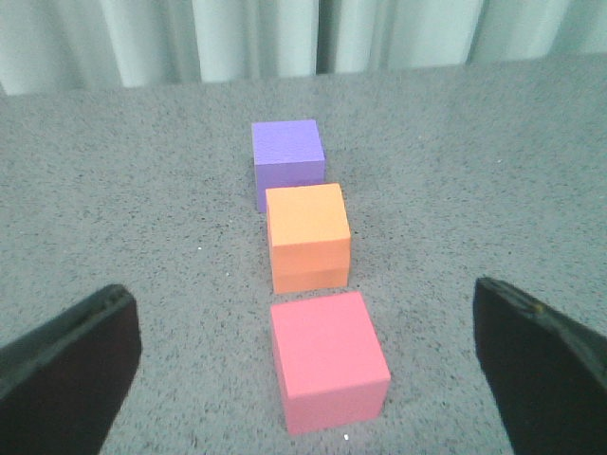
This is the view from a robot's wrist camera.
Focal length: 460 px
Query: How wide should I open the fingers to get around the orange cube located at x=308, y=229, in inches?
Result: 2.3 in
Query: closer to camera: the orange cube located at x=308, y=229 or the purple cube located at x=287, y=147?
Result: The orange cube
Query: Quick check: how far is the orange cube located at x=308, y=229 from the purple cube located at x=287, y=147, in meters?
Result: 0.100 m
